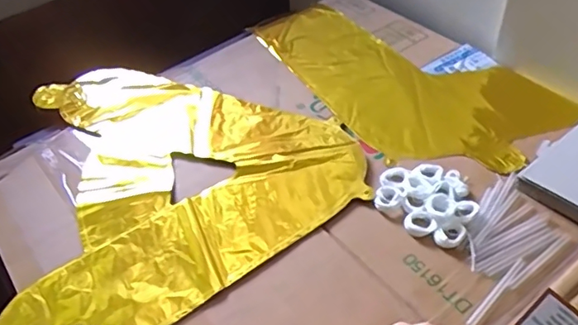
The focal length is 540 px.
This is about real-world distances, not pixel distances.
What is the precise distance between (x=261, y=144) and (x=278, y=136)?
0.068ft

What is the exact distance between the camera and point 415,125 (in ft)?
1.945

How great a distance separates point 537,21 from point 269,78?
12.39 inches

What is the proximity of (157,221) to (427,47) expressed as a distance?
1.377 ft

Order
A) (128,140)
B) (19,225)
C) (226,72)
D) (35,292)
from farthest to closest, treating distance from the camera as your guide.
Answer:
1. (226,72)
2. (128,140)
3. (19,225)
4. (35,292)

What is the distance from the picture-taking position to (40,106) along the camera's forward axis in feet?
2.208

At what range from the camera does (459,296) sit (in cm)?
45.0

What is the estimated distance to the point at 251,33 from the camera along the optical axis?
2.489 feet

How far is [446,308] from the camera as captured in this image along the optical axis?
444 millimetres

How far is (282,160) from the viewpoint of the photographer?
0.554 m

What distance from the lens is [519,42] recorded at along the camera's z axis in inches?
25.77

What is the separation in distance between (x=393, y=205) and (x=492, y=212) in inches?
3.42

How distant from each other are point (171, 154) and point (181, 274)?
154 millimetres

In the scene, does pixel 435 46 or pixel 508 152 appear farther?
pixel 435 46

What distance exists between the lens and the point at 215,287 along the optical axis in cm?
46.2

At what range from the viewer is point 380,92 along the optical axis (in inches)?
24.91

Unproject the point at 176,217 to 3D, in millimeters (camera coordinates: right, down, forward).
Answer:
(-108, 52, 514)

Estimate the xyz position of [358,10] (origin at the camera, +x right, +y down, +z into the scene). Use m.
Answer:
(0.098, -0.217, 0.771)

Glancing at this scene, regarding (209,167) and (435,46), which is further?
(435,46)

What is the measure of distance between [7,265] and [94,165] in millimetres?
130

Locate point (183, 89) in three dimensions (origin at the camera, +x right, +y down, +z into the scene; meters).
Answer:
(-0.128, -0.089, 0.647)

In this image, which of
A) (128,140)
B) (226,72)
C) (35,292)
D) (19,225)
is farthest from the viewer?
(226,72)

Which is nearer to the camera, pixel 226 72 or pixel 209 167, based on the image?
pixel 209 167
